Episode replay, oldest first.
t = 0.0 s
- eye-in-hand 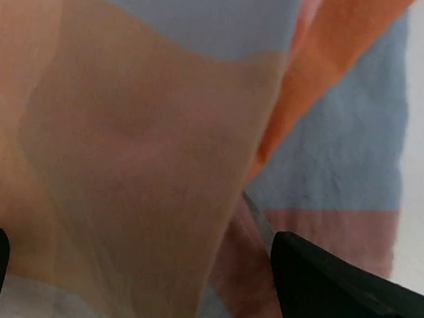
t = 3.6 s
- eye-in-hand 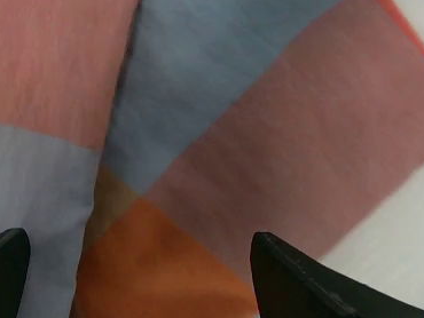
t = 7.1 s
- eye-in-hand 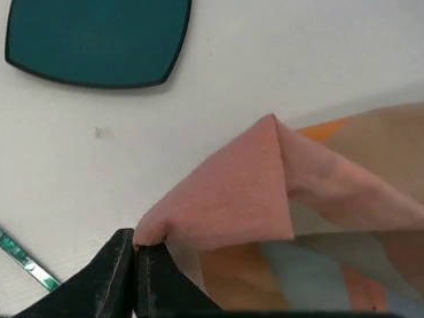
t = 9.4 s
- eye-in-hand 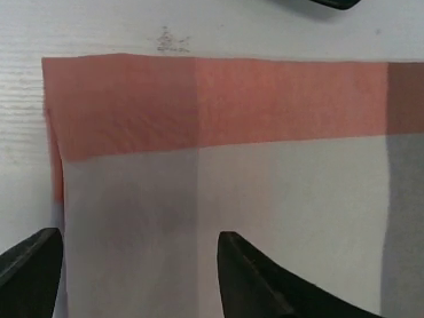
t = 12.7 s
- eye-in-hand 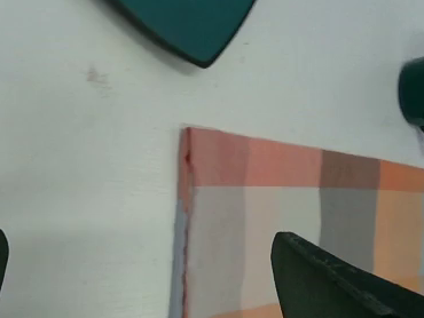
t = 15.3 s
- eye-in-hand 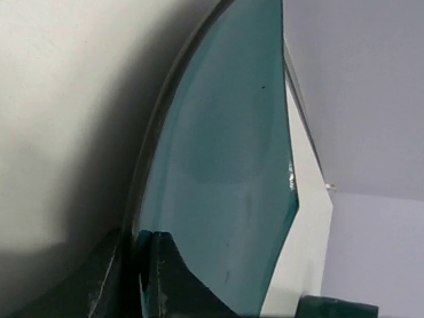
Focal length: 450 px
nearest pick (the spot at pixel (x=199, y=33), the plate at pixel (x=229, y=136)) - The spot at pixel (x=199, y=33)
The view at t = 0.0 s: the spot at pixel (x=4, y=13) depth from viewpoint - 14.4 cm
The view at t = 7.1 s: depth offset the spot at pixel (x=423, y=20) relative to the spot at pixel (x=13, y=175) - 8.3 cm
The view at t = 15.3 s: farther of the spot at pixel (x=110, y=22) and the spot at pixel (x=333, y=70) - The spot at pixel (x=333, y=70)
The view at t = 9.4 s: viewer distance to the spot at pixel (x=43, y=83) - 19.6 cm
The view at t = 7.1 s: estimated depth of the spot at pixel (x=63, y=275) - 39.9 cm
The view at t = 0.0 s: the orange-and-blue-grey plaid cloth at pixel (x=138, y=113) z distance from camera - 14.9 cm
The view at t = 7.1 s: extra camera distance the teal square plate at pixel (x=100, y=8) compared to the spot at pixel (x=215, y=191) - 31.3 cm
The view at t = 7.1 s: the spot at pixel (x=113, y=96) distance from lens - 45.5 cm
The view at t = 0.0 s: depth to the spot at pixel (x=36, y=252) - 15.1 cm
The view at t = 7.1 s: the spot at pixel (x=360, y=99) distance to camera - 47.3 cm
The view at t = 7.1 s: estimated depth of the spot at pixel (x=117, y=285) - 9.3 cm
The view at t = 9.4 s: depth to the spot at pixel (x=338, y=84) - 23.7 cm
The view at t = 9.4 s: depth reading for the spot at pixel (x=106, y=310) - 21.0 cm
